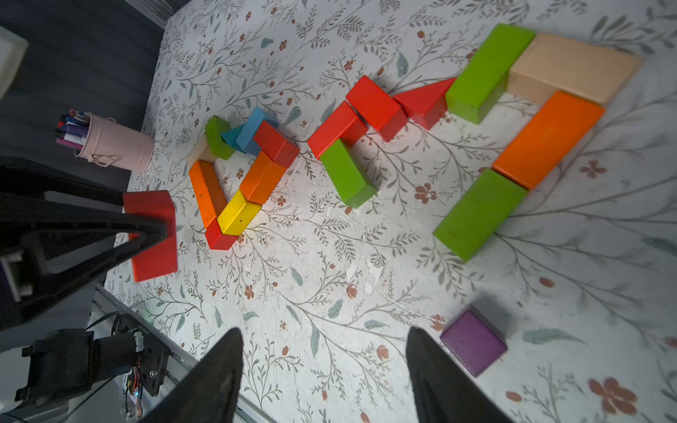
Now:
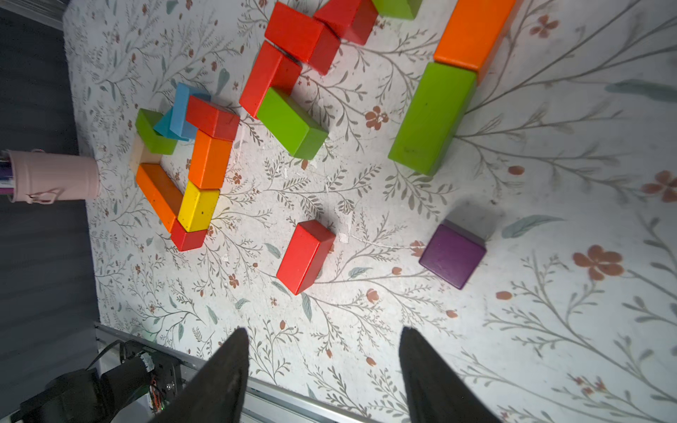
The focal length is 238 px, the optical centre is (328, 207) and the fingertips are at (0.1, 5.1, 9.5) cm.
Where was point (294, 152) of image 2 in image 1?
[346, 199]
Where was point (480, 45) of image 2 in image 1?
[535, 168]
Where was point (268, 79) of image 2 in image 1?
[339, 132]
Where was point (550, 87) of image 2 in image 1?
[591, 221]
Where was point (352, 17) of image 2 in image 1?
[427, 109]
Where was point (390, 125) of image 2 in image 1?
[436, 203]
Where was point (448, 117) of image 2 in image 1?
[495, 218]
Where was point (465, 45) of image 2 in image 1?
[522, 164]
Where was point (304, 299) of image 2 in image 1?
[314, 333]
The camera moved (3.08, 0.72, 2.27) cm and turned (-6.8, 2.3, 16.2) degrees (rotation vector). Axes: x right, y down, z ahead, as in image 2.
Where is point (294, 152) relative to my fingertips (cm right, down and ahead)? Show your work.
In image 1: (346, 199)
Lens distortion: small
Corrected for the turn = (346, 199) rotated by (6.8, -2.3, -16.2) degrees = (330, 167)
Shift in x = 330 - 294 = 36 px
Pixels from centre = 330 - 328 = 2 px
Depth = (focal length * move right - pixels from centre * move ahead) / shift = (238 * 3.08 - 2 * 2.27) / 36 = (733.04 - 4.54) / 36 = 728.5 / 36 = 20.2 cm
Right of the camera ≈ -2.8 cm
Down from the camera ≈ -4.3 cm
From the fingertips = (right, down, depth) - fingertips = (-2.8, -4.3, 20.2) - (0.1, 5.1, 9.5) = (-2.9, -9.4, 10.7) cm
Is that point where the fingertips would close? no
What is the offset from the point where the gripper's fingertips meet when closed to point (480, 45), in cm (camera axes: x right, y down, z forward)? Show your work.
In image 1: (535, 168)
Lens distortion: small, but non-square pixels can throw off triangulation
Depth ≈ 13.5 cm
Right of the camera ≈ 8.7 cm
Down from the camera ≈ -8.6 cm
From the fingertips = (right, down, depth) - fingertips = (8.7, -8.6, 13.5) - (0.1, 5.1, 9.5) = (8.6, -13.7, 4.0) cm
Is that point where the fingertips would close? no
